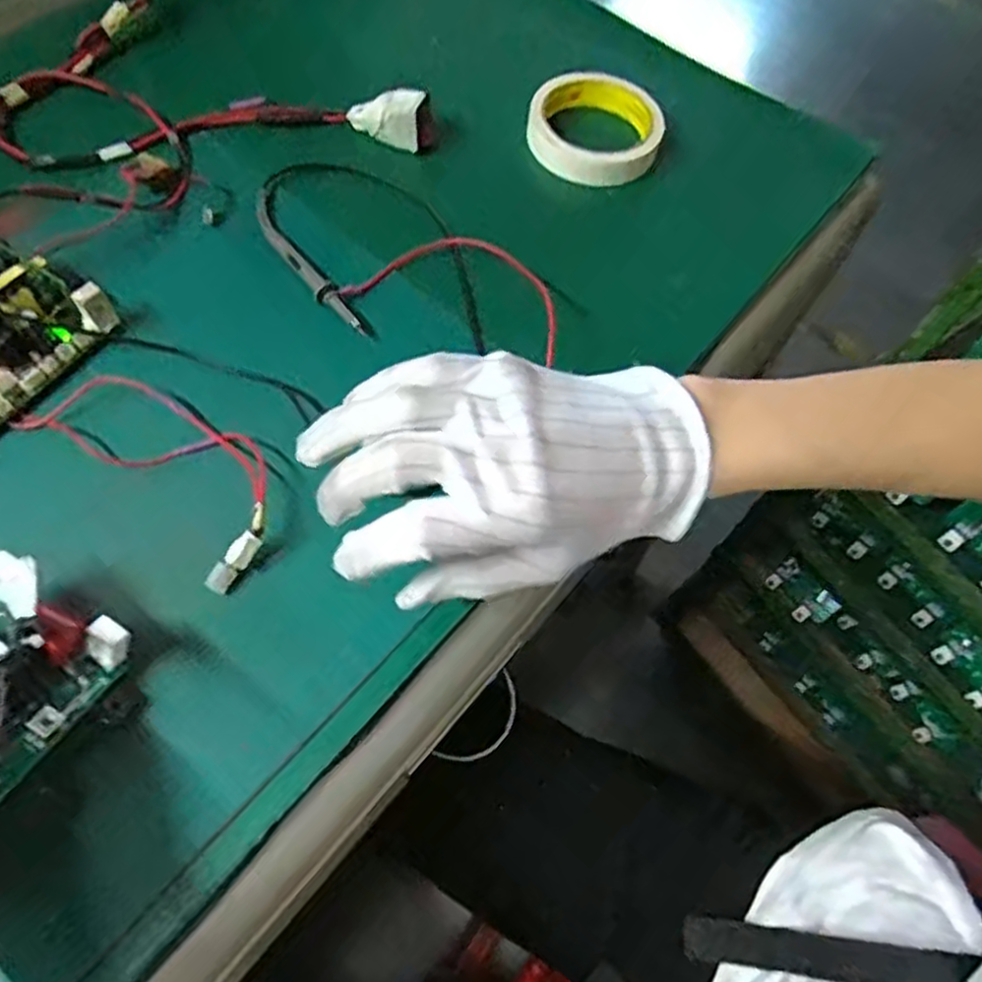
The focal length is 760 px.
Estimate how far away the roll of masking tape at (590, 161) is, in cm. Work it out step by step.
Edge pixels: (526, 129), (665, 129)
Real span ~ 10.0 cm
Span in pixels = 665 - 526 = 139 px
Depth = focal length * real span / span in pixels = 760 * 10.0 / 139 = 54.7 cm
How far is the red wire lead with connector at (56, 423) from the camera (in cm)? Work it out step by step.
Edge pixels: (22, 416), (232, 589)
Real span ~ 14.0 cm
Span in pixels = sqrt((232 - 22)**2 + (589 - 416)**2) = 272 px
Depth = focal length * real span / span in pixels = 760 * 14.0 / 272 = 39.1 cm
